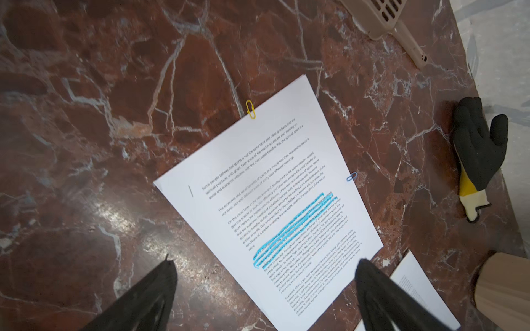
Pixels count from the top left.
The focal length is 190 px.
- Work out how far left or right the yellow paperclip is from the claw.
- 0.019 meters to the left.
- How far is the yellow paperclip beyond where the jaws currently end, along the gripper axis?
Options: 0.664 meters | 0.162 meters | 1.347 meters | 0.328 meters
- 0.162 meters
